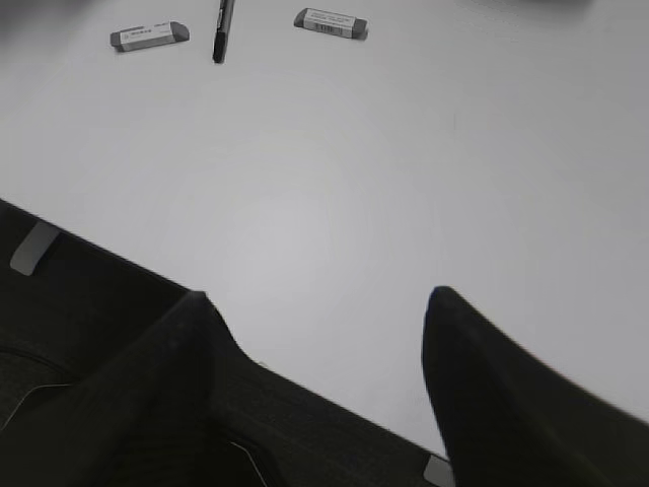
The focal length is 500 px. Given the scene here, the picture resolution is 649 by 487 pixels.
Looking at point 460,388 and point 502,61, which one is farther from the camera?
point 502,61

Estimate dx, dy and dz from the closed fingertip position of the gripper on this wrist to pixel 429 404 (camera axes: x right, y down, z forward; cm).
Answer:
(6.6, 8.7, 19.3)

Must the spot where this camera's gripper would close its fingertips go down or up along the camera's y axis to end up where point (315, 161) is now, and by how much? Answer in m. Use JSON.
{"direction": "up", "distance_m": 0.075}

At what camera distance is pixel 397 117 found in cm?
40.5

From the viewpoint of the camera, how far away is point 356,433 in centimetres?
99.9

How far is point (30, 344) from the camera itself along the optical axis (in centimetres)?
106.2

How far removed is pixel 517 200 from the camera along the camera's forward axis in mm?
373

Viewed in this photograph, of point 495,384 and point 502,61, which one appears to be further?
point 502,61

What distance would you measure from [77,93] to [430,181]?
0.298 metres

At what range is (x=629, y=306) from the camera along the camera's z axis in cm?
33.9

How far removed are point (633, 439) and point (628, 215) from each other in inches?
14.01

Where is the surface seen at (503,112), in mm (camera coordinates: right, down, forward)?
(144, -92, 407)

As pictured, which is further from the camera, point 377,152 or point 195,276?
point 377,152

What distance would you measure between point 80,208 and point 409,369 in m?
0.264

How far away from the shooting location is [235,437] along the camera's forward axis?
3.167 feet

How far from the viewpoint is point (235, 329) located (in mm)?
335

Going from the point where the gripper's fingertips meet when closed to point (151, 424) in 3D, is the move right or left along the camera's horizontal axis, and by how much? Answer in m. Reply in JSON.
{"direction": "left", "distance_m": 0.027}

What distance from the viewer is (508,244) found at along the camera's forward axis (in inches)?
14.10

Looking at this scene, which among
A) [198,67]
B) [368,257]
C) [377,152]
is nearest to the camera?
[368,257]

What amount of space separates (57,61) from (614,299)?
0.476 m

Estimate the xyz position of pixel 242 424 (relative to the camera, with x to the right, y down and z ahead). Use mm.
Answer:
(-168, 400, 1005)

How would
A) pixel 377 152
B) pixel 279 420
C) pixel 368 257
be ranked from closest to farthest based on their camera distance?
pixel 368 257 → pixel 377 152 → pixel 279 420

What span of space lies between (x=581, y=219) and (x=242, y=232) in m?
0.247

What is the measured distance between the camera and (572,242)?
35.8 cm

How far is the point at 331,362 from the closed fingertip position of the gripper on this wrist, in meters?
0.214

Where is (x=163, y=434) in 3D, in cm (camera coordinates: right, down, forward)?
(-2.8, 3.6, 8.6)

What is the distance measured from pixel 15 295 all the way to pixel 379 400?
1.070 meters
